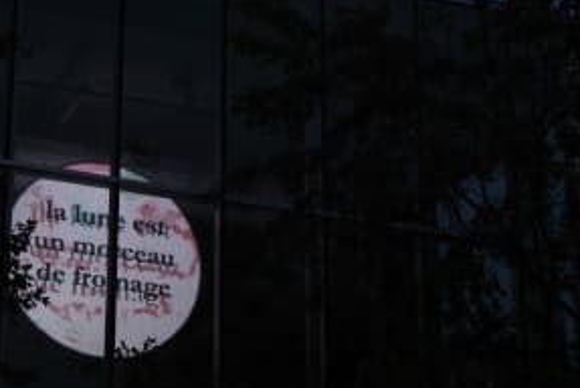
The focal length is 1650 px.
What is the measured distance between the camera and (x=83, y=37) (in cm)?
1942

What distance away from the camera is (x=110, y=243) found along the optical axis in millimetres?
18649

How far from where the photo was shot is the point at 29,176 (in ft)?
60.6

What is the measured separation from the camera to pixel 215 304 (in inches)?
743

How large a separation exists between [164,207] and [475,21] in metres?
5.38

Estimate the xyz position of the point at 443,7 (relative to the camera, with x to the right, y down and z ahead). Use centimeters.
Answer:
(198, -241, 2151)

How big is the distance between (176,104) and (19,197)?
2405mm

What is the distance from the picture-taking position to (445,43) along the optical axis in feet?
70.4

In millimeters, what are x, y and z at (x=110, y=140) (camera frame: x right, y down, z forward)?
(-2085, -623, 19037)

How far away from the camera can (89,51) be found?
19376mm

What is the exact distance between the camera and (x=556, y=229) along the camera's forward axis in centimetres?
1557

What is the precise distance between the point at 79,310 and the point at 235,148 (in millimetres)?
2857

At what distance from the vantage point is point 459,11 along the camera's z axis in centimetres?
2168

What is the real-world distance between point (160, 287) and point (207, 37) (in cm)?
325

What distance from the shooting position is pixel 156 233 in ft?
62.3

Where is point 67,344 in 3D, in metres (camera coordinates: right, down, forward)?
(-2.44, 1.65, 17.92)
